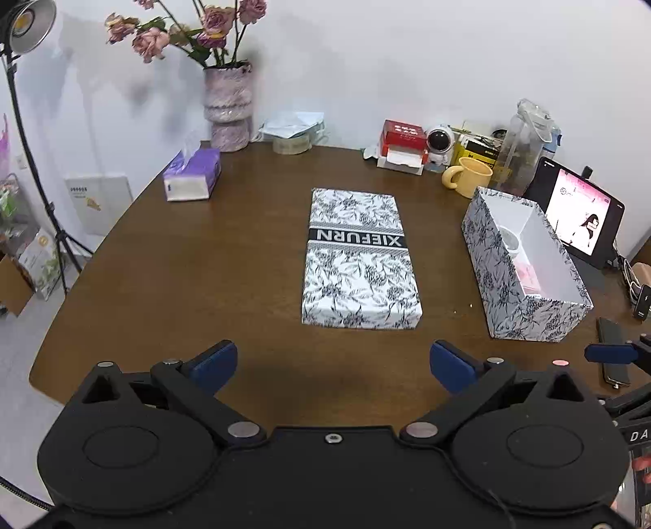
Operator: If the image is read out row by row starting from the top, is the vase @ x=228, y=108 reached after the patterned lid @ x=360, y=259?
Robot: no
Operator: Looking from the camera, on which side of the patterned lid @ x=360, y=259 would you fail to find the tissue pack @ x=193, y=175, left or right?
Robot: right
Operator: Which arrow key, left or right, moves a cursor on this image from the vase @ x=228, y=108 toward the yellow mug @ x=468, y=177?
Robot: right
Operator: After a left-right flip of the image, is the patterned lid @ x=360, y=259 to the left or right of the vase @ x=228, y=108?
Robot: left
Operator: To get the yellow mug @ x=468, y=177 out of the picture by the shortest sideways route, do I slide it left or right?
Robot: right
